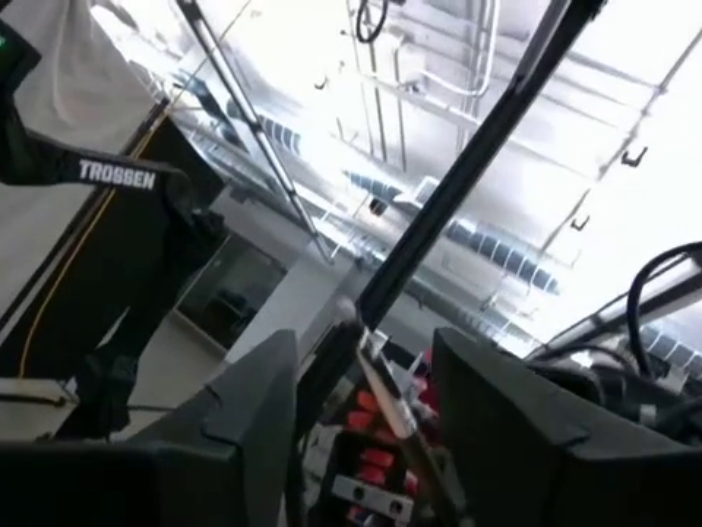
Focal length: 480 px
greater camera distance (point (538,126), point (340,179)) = point (340,179)
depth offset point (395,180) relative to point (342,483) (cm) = 340
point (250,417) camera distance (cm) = 6
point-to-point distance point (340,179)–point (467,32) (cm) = 170
